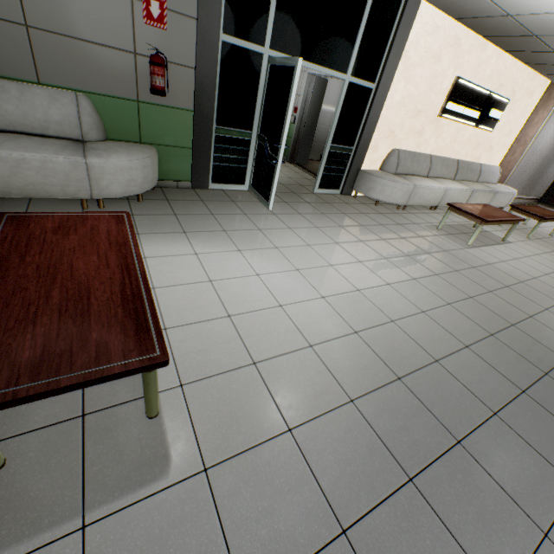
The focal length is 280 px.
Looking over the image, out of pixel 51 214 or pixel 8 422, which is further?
pixel 51 214

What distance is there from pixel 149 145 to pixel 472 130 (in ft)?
25.3

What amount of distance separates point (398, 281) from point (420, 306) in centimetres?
46

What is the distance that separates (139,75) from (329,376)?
4140 mm

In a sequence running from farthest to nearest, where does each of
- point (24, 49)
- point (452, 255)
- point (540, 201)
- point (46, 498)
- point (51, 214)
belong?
point (540, 201) → point (452, 255) → point (24, 49) → point (51, 214) → point (46, 498)

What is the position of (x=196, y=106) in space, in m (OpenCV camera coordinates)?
(-1.14, -2.42, 3.94)

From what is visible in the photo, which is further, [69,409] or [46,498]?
[69,409]

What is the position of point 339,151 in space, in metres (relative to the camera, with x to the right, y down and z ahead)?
(1.26, -2.54, 5.58)

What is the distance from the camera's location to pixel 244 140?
458 centimetres

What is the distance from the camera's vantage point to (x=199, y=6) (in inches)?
132

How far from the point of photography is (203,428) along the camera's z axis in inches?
60.2

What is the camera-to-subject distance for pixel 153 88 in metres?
3.48

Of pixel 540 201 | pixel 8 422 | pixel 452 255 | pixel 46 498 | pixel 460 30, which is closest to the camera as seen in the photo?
pixel 46 498

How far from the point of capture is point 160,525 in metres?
1.17

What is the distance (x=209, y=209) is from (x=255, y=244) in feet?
3.53

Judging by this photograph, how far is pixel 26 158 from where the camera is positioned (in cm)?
273

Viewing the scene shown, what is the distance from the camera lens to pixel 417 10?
4594 millimetres

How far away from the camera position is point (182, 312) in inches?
87.2

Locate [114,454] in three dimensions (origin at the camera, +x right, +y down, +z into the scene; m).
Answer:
(-0.79, 0.86, 1.35)

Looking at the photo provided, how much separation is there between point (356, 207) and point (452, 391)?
420cm

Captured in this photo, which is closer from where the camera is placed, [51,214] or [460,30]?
[51,214]

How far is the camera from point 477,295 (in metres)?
3.53

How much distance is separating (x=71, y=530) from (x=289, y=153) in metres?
8.02
